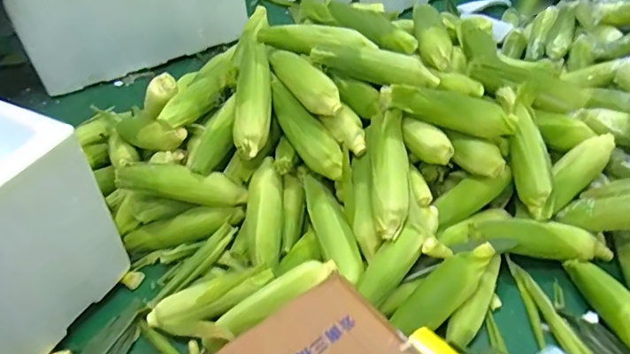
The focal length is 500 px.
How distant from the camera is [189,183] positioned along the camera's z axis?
84.8cm

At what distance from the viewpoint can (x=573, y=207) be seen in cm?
85.0

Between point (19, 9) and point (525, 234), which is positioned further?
point (19, 9)

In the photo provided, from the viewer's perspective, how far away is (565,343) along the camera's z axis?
0.739m

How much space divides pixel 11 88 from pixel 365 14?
1.014 meters

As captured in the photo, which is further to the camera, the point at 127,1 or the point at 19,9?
the point at 127,1

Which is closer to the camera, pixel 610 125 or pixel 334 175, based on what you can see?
pixel 334 175

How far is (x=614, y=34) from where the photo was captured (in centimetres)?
115.0

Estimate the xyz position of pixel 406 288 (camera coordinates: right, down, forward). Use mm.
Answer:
(141, 171, 765)

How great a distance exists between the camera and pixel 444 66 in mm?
899

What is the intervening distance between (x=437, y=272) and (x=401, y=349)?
25.0cm

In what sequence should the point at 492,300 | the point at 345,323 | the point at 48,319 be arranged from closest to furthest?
the point at 345,323
the point at 48,319
the point at 492,300

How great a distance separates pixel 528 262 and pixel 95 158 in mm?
860

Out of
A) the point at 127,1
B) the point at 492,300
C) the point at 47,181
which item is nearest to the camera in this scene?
the point at 47,181

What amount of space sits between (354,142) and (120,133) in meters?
0.472

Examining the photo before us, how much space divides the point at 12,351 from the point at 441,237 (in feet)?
2.141

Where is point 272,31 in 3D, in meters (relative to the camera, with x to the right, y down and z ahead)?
(-0.082, -0.278, 0.952)

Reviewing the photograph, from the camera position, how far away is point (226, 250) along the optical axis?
0.866 metres

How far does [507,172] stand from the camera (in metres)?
0.846

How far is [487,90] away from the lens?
904 millimetres

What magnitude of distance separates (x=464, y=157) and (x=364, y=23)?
31.0 cm

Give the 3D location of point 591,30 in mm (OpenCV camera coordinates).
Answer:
(660, -350, 1188)

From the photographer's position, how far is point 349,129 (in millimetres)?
842
